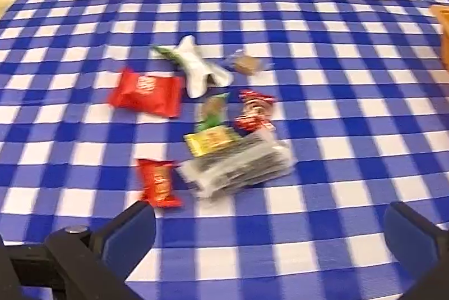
1. Is the 0.02m finger gap too small to fit the red packet seen at x=146, y=91?
(A) No
(B) Yes
(B)
2. Tell me which way the red packet seen at x=146, y=91 should move sideways to be centred in the frame.
(A) left
(B) right
(B)
